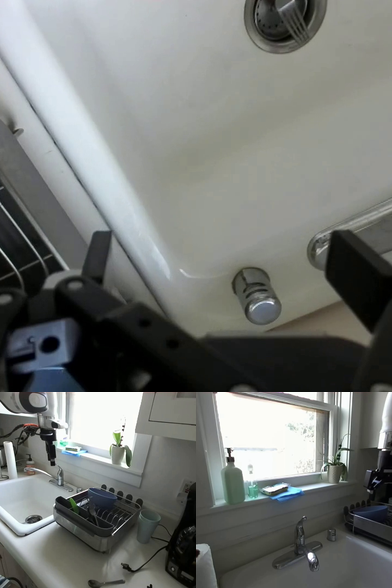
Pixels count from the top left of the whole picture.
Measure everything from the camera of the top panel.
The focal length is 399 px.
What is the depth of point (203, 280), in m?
0.48
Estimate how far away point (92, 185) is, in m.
0.42
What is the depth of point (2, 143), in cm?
32.1
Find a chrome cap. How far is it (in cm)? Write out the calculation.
Pixel: (257, 296)
Edge pixels: (243, 267), (269, 323)
Span in the image = sqrt((269 - 243)^2 + (323 - 267)^2) = 62 px
Actual span: about 6.6 cm
Distance from the camera = focal length * actual span / span in the image = 399 * 6.6 / 62 = 42.5 cm
